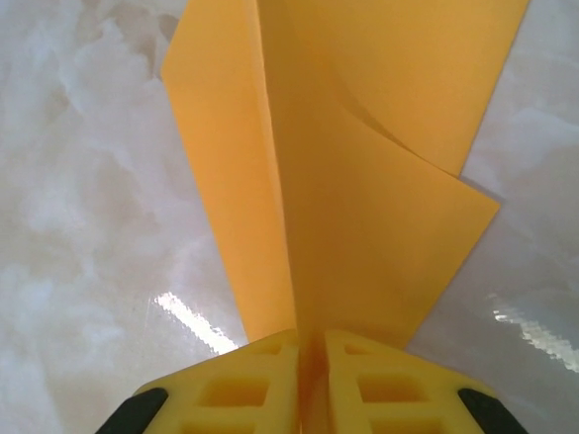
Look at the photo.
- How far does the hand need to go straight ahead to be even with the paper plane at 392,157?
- About 0.026 m along the axis.
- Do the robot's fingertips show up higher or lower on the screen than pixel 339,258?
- The robot's fingertips are lower in the picture.
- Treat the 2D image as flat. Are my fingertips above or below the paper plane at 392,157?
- The fingertips appear below the paper plane at 392,157 in the 2D image.
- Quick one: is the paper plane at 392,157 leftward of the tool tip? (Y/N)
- N
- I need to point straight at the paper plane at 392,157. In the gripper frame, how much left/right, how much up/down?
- Shift 0.020 m to the right and 0.039 m up.
